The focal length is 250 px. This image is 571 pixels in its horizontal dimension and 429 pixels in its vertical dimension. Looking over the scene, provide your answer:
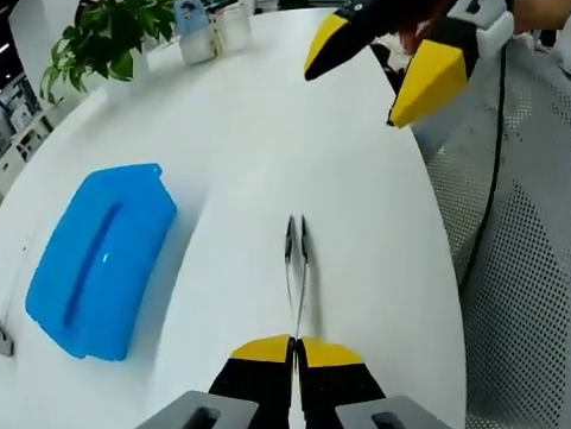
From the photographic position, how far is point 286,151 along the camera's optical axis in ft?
0.840

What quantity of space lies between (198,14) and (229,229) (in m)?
0.612

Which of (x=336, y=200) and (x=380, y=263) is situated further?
(x=336, y=200)

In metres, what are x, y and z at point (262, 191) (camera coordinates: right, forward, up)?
(-0.020, 0.226, 0.020)

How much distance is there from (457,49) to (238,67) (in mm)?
498

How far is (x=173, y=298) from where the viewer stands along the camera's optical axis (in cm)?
17.4

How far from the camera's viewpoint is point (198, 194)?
23.8 centimetres

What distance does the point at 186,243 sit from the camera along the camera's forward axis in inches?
8.04

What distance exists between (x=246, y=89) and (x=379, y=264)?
346 mm

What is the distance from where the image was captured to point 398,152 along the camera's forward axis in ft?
0.766

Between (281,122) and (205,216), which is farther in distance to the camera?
(281,122)

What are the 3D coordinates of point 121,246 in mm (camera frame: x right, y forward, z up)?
(-120, 154, -23)

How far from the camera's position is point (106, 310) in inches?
5.23

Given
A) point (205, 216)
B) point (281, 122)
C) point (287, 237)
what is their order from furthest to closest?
point (281, 122) → point (205, 216) → point (287, 237)

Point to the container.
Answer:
(101,264)

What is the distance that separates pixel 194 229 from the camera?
0.212 metres

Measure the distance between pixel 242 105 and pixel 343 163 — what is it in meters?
0.196

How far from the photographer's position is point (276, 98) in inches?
13.32
